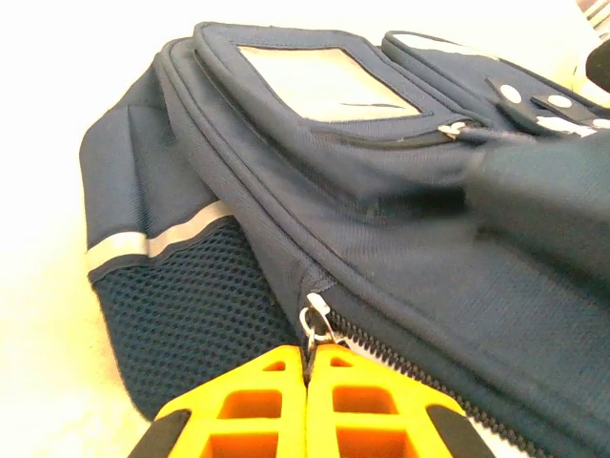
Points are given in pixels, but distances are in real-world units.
- the spot at (x=281, y=153) to the spot at (x=277, y=119) dist: 1cm
- the spot at (x=63, y=351) depth (from camera): 18cm
- camera range to the spot at (x=213, y=186): 13cm
- the spot at (x=48, y=187)-the spot at (x=277, y=119) closer to camera: The spot at (x=277, y=119)
- the spot at (x=63, y=351) to the spot at (x=160, y=356) dist: 9cm
